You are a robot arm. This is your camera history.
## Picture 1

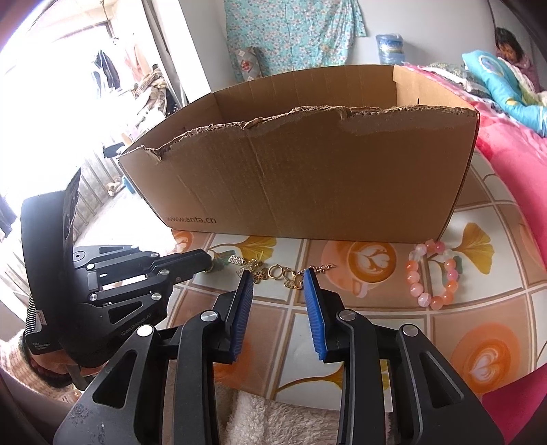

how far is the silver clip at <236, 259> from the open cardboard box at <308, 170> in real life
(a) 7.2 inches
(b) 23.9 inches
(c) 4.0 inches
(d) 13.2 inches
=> (c) 4.0 inches
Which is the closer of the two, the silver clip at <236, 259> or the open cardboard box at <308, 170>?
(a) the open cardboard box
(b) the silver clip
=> (a) the open cardboard box
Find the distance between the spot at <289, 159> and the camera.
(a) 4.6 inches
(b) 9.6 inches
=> (a) 4.6 inches
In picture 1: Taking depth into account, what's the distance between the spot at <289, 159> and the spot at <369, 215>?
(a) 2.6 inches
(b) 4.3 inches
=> (a) 2.6 inches
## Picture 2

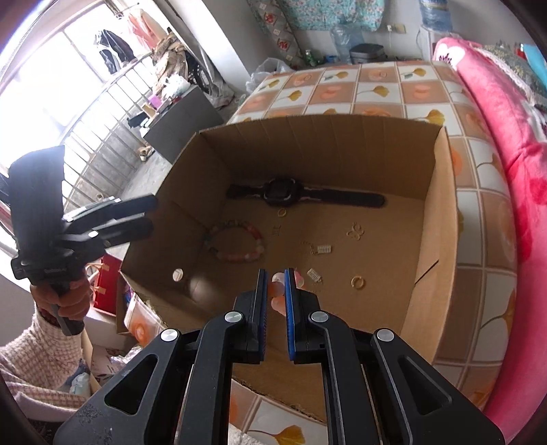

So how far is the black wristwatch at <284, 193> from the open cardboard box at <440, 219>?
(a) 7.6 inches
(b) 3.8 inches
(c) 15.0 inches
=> (a) 7.6 inches
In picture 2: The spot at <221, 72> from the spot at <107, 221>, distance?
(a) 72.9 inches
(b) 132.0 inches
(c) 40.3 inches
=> (a) 72.9 inches
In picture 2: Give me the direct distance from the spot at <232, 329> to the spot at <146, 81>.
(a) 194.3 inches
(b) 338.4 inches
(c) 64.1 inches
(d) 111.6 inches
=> (d) 111.6 inches
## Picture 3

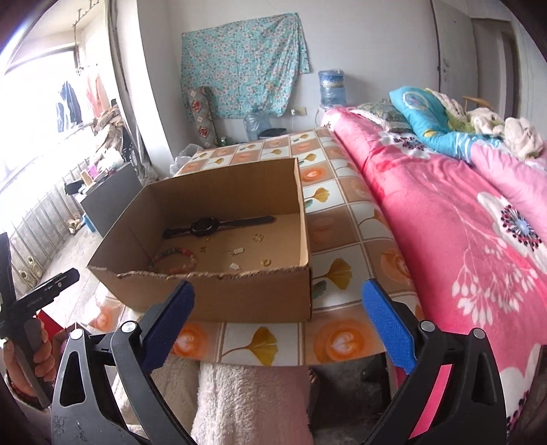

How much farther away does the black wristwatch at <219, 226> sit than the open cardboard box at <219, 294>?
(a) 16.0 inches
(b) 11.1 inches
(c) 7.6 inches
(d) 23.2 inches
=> (c) 7.6 inches
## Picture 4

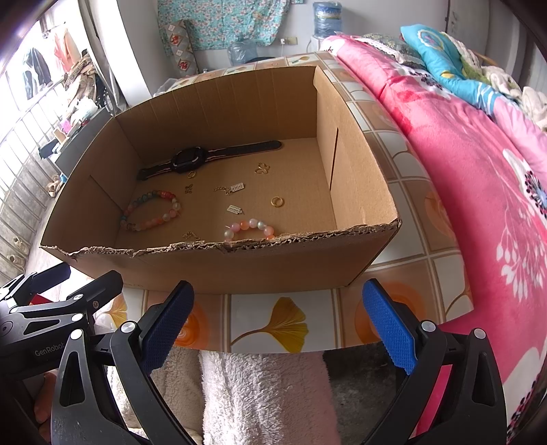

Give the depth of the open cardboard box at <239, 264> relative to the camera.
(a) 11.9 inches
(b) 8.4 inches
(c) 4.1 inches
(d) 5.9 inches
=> (c) 4.1 inches
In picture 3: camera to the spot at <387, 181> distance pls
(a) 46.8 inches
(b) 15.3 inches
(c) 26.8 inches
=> (b) 15.3 inches
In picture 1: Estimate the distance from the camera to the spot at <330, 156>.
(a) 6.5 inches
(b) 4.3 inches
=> (b) 4.3 inches
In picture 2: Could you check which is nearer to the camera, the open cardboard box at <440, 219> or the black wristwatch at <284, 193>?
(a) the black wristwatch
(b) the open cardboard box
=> (b) the open cardboard box
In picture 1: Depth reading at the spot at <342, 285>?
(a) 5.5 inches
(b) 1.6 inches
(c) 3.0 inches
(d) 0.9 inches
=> (a) 5.5 inches
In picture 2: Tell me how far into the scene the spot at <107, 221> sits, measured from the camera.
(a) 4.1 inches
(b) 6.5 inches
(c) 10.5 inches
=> (b) 6.5 inches
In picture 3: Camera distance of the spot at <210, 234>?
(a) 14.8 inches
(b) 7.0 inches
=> (a) 14.8 inches
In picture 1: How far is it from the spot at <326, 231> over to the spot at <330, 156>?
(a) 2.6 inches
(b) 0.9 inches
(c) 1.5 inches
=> (a) 2.6 inches
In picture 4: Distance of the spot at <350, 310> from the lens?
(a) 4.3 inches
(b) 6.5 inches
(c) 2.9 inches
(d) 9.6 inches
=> (b) 6.5 inches
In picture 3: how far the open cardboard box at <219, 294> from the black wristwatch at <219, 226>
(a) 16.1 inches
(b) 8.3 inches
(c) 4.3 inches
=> (b) 8.3 inches
